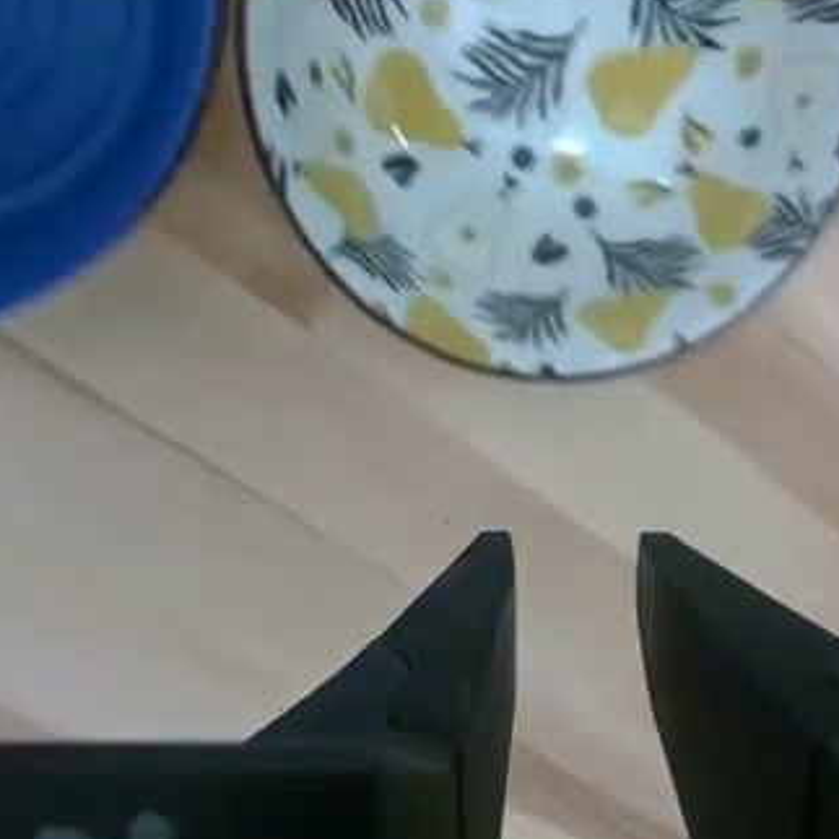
Input: which vertical way in the frame should the gripper move to line up with the patterned bowl at x=562, y=115?
a. up
b. down
Output: a
Input: Is it true that advancing the gripper 20 centimetres would make its fingertips overshoot the patterned bowl at x=562, y=115?
a. No
b. Yes
Output: b
